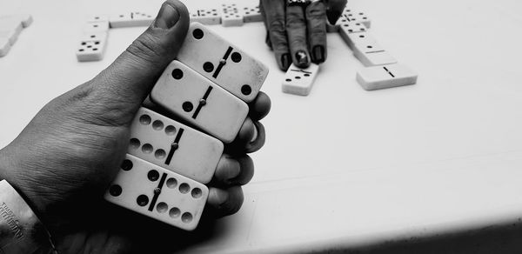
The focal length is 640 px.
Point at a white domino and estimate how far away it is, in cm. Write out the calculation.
Position in the image: (158, 193)
Opposite edges: (116, 177), (203, 210)
Span in pixels = √((203 - 116)² + (210 - 177)²) = 93 px
Real span ≈ 4.7 cm
Distance = focal length · real span / span in pixels = 640 · 4.7 / 93 = 32.3 cm
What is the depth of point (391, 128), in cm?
43.9
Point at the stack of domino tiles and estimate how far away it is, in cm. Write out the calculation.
Position in the image: (184, 146)
Opposite edges: (145, 214), (229, 43)
Span in pixels = √((229 - 145)² + (214 - 43)²) = 191 px
Real span ≈ 9.9 cm
Distance = focal length · real span / span in pixels = 640 · 9.9 / 191 = 33.2 cm
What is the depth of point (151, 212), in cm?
32.1
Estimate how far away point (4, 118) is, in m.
0.464
